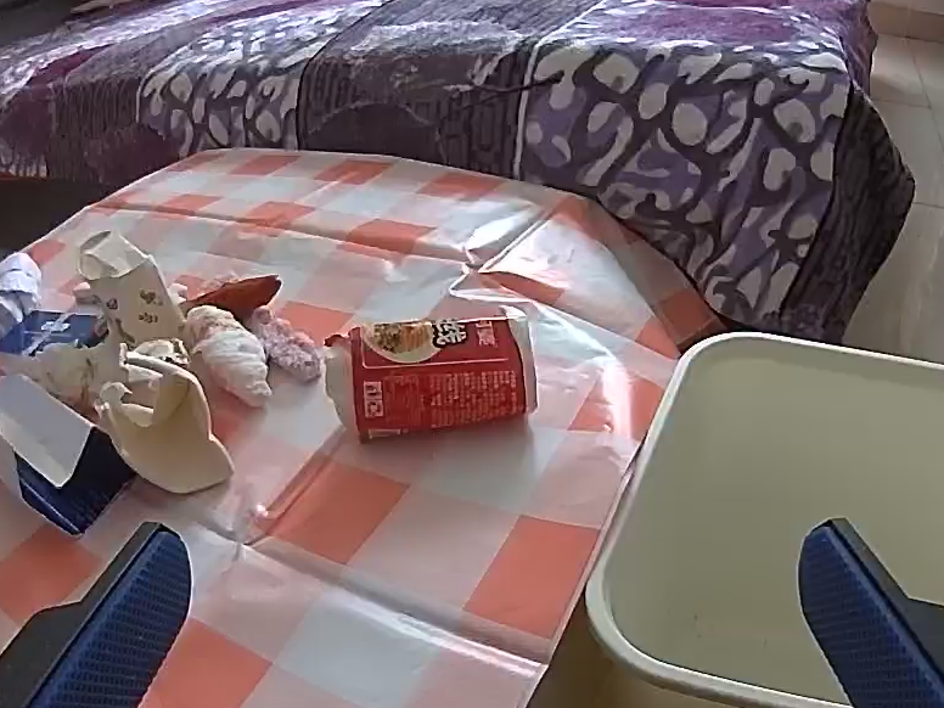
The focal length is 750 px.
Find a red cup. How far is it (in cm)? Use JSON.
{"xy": [439, 376], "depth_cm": 35.3}
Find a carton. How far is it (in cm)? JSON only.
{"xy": [38, 437], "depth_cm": 34.6}
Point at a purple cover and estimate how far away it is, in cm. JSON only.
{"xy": [500, 66], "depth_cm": 66.5}
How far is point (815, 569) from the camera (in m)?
0.10
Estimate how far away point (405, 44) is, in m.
0.73
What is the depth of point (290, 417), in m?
0.39
